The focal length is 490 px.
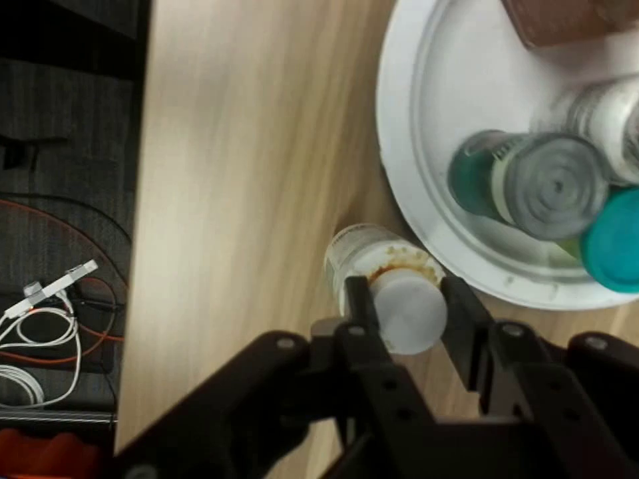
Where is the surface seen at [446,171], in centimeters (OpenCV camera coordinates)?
(6.7, -3.6, 25.8)

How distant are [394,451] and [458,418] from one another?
25.0cm

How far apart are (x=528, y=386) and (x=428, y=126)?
176 mm

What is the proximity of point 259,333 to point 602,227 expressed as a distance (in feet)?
0.59

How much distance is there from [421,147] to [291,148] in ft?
0.22

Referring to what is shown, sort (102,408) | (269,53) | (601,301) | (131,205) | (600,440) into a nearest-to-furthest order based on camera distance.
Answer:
(600,440) < (269,53) < (601,301) < (131,205) < (102,408)

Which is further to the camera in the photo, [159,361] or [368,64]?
[159,361]

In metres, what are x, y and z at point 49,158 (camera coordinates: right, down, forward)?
(-0.705, -0.213, 1.276)

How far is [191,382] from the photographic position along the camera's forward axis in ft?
0.93

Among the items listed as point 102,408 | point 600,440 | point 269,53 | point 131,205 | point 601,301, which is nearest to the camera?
point 600,440

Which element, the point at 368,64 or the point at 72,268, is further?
the point at 72,268

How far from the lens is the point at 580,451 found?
0.253 feet

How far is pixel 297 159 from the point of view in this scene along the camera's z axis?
25.5 centimetres

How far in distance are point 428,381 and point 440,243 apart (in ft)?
0.31

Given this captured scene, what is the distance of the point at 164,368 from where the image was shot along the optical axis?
28.1 cm

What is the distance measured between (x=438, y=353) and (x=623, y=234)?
4.68 inches

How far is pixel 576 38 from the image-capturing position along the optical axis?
0.22 metres

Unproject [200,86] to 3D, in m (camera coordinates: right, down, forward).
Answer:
(-0.059, -0.076, 0.243)

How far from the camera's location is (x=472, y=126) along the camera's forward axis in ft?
0.84

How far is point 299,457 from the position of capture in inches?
11.90

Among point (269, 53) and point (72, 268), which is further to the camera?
point (72, 268)

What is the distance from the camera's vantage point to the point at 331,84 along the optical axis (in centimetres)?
24.7

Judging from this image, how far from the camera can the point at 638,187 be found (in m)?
0.21
